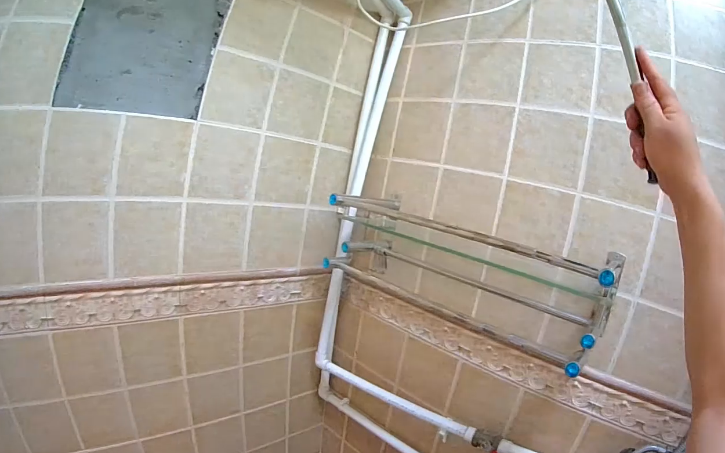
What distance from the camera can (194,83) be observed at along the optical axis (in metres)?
0.589

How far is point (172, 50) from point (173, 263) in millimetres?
411

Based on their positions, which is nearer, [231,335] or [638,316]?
[638,316]

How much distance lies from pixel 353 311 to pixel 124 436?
69.3cm

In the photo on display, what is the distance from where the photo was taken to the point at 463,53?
71.1cm

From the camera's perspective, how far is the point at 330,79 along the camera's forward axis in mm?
787

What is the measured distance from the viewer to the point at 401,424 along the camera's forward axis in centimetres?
80.7

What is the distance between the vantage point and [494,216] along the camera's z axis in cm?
66.7

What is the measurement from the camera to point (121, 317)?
0.574 meters

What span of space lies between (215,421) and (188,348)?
0.227m

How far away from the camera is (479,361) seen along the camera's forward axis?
667mm

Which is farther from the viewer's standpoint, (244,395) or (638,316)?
(244,395)

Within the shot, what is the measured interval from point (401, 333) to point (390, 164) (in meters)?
0.404

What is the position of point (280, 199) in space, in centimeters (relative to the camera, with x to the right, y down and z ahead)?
(-18.4, -6.1, 78.6)

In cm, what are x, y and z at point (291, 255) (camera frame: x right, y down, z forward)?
(-16.9, 6.7, 82.7)

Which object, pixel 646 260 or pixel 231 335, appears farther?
pixel 231 335

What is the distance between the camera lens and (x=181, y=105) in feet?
1.911

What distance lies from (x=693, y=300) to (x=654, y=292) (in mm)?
291

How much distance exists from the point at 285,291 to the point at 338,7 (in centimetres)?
69.9

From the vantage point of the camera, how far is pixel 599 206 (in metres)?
0.524

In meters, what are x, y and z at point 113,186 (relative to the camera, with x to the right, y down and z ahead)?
(-0.450, -0.084, 0.521)
